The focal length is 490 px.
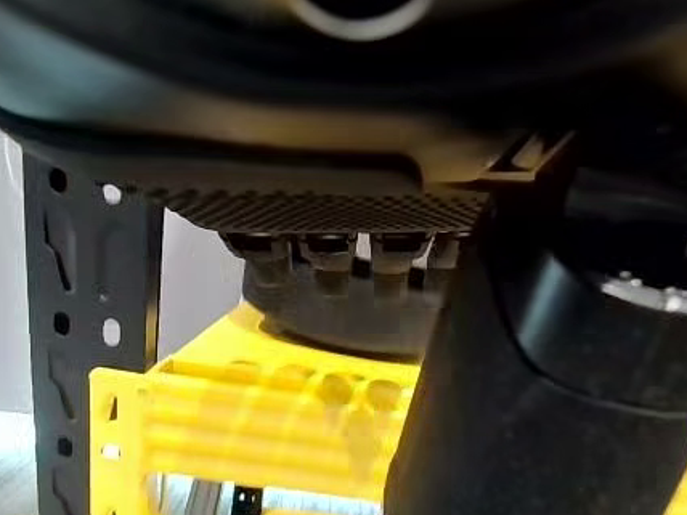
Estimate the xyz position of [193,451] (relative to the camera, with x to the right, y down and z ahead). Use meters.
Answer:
(-0.074, 0.096, 0.232)

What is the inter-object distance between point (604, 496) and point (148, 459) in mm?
233

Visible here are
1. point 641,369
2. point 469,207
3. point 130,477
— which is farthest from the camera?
point 130,477

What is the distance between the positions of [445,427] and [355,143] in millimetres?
40

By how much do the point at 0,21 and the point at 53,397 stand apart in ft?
0.785

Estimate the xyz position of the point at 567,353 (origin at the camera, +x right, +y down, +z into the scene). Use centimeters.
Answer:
(2.6, 1.1, 5.4)

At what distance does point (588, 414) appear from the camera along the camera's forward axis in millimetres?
54

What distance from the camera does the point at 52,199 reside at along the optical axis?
0.760ft

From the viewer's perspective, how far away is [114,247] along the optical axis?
0.750ft

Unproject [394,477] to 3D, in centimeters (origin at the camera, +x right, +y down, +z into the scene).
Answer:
(0.9, 3.8, 7.9)

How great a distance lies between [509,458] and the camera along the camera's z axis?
5.9cm

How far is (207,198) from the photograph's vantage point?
8.0 cm

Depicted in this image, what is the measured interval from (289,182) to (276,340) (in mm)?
229

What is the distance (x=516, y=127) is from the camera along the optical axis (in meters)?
0.055

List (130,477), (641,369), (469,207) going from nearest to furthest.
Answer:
(641,369), (469,207), (130,477)

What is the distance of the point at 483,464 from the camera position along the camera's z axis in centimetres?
6.1

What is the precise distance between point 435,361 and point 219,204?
0.143 feet

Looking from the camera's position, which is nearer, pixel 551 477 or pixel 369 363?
pixel 551 477

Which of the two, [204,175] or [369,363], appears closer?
[204,175]

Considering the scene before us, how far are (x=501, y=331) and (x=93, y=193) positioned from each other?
0.708 ft

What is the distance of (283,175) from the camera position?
6.4cm

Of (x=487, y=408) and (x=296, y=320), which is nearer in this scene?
(x=487, y=408)

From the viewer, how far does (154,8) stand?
0.048 meters
